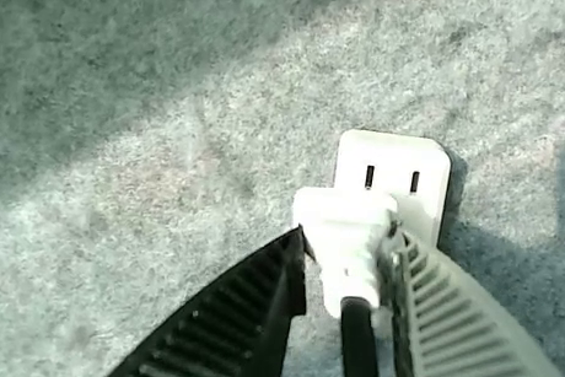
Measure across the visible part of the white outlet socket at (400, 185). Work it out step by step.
Actual span ≈ 3.3 cm
Opposite edges: (334, 175), (445, 193)
Apparent span = √((445 − 334)² + (193 − 175)²) = 112 px
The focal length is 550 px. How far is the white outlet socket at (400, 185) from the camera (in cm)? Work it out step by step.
Depth = focal length × actual span / apparent span = 550 × 3.3 / 112 = 16.2 cm
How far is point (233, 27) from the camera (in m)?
0.156
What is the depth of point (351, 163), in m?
0.160
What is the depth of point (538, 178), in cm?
16.3
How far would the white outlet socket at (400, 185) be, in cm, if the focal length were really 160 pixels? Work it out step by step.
Depth = focal length × actual span / apparent span = 160 × 3.3 / 112 = 4.7 cm
